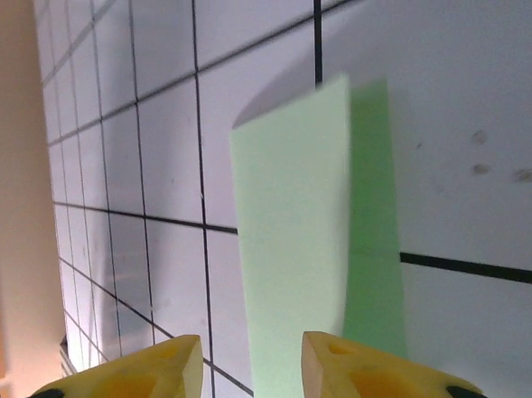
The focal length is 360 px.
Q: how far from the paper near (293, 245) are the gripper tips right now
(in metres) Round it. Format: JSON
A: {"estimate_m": 0.09}
